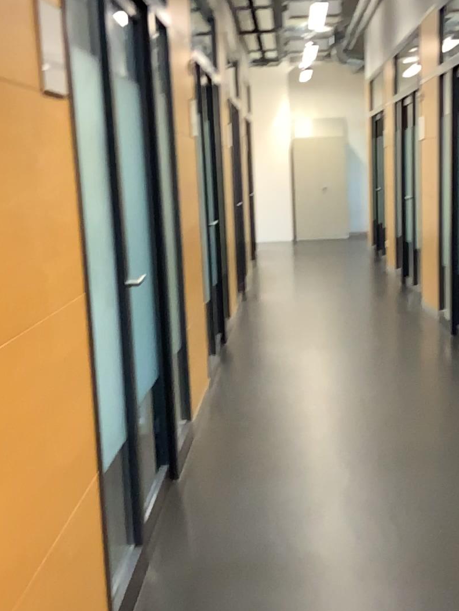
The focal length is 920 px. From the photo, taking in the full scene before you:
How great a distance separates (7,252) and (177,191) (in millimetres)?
2932

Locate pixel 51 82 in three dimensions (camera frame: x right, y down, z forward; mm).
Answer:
(-420, -527, 2233)

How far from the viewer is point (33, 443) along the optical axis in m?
1.99

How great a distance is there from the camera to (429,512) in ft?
11.8

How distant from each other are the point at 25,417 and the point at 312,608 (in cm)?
139

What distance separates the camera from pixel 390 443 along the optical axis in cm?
453

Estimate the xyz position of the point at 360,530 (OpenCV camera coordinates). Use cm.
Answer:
(50, 86, 348)

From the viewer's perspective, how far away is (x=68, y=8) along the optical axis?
2.72m

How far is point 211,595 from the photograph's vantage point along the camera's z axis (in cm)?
303

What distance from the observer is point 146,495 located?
3811 millimetres

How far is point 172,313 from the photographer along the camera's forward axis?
4491 mm

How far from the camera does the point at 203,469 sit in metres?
4.31

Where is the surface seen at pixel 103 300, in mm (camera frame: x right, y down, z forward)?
(-403, -17, 2998)

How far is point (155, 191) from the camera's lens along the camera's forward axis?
4277 millimetres
